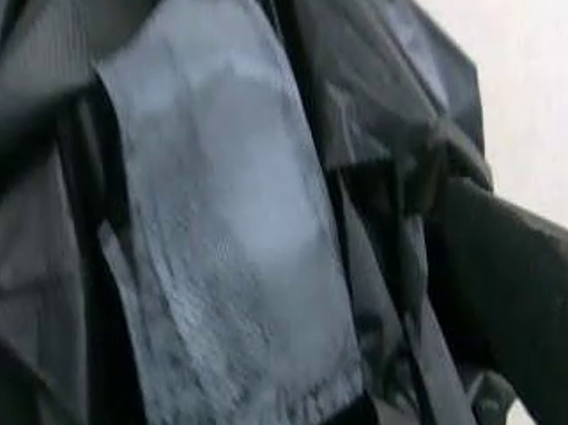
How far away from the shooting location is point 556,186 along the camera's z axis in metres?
0.41

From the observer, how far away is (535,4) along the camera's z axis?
35.2cm

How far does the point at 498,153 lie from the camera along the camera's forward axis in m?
0.37

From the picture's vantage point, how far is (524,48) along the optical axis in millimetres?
357
